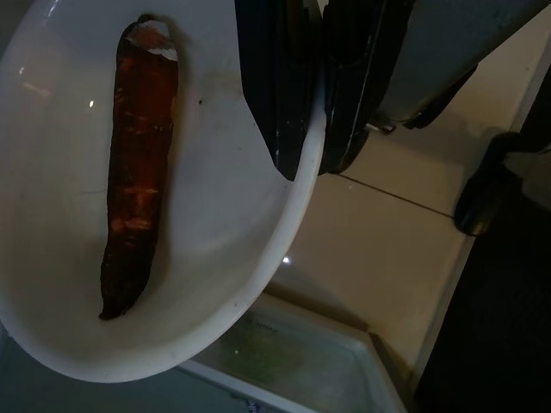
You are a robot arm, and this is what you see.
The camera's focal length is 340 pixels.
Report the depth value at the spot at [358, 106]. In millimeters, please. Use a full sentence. From the lens, the spot at [358, 106] is about 73 mm away.
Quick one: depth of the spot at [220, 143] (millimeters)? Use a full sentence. The distance from the camera to the spot at [220, 143] is 135 mm.
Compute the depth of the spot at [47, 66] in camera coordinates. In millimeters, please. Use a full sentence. From where the picture was taken, the spot at [47, 66] is about 166 mm away.
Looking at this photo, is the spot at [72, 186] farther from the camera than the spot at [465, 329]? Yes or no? No.
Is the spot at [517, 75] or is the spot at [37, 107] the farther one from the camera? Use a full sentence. For the spot at [517, 75] versus the spot at [37, 107], the deeper object is the spot at [517, 75].
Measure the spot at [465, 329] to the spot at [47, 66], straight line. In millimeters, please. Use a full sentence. The vector from the spot at [465, 329] to the spot at [47, 66] has a length of 721 mm.
